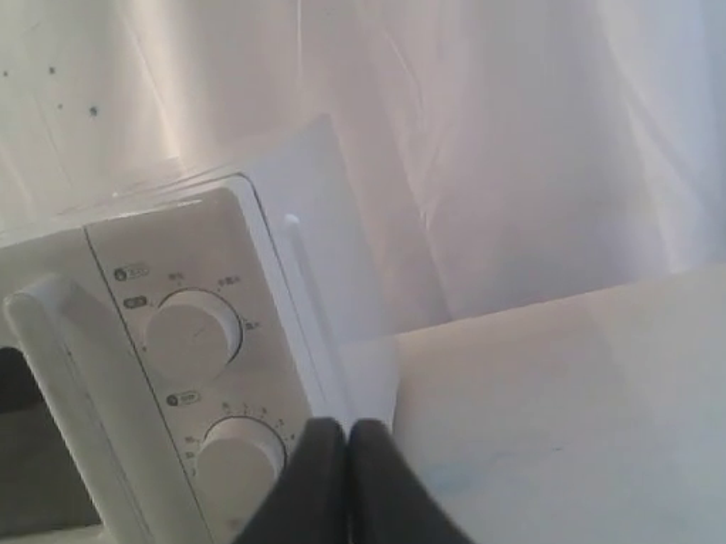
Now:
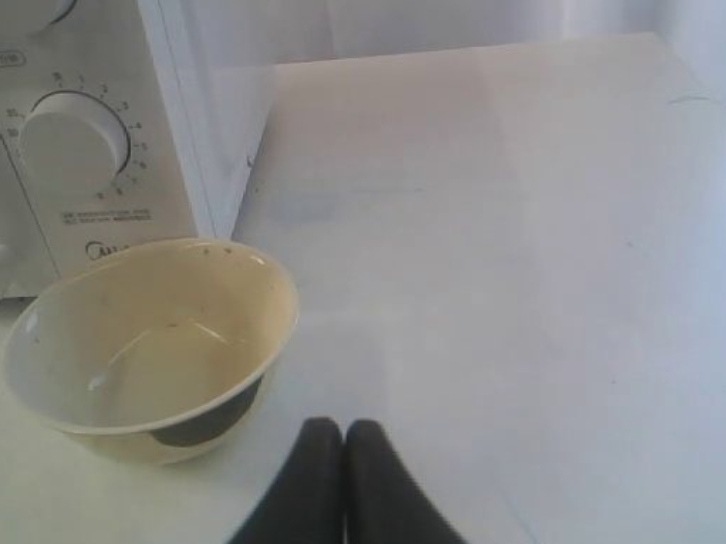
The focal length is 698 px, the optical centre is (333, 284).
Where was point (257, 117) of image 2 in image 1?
[388, 390]
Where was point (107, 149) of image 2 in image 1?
[267, 463]
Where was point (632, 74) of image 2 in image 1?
out of view
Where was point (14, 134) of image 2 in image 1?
[191, 456]
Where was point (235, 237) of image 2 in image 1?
hidden
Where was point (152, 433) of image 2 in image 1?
out of view
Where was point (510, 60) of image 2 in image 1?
[622, 301]
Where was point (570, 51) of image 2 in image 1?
[681, 285]
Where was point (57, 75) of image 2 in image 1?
[225, 405]
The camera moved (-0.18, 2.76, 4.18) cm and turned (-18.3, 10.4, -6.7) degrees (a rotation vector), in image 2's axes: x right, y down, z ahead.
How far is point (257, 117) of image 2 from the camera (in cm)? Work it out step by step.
Same point in image 1: (388, 390)
Lens distortion: small
With the camera's turn undone = (388, 390) rotated by (18.3, -10.4, 6.7) degrees = (261, 163)
Parallax in y = 163 - 117 = 46 px
Pixels from centre = 163 - 284 = -121 px
Depth = (focal length * move down - pixels from centre * move ahead) / parallax = (698 * 2.76 - (-121) * 4.18) / 46 = (1926.48 - (-505.78)) / 46 = 2432.26 / 46 = 52.9 cm
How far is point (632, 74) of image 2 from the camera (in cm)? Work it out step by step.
Same point in image 1: out of view, so can't triangulate
Estimated depth ≈ 60.6 cm
